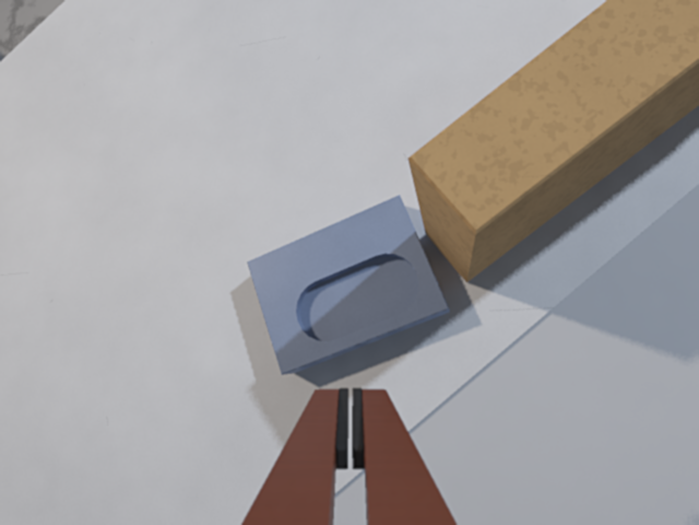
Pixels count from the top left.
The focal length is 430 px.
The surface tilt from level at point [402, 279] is 0°.
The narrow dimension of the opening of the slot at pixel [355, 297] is 2.8 cm.
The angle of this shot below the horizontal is 72°.
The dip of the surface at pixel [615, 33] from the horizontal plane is 0°.
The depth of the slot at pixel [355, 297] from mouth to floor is 0.6 cm.
